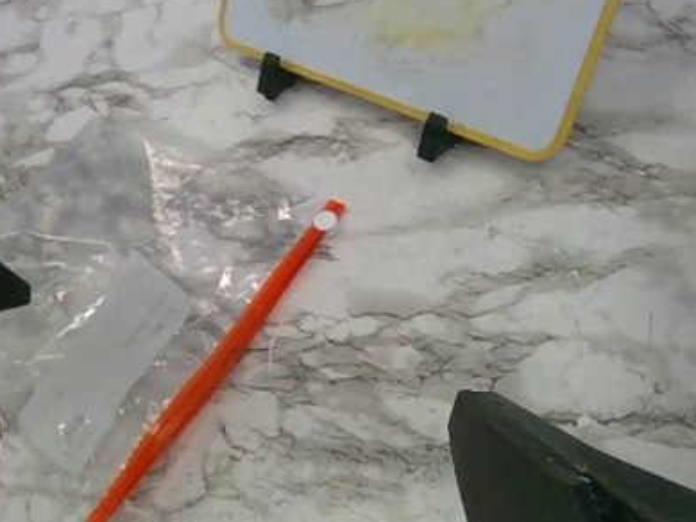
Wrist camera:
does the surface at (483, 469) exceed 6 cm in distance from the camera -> Yes
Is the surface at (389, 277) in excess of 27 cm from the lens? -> Yes
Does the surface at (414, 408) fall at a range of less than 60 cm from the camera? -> Yes
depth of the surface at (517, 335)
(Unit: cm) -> 46.6 cm
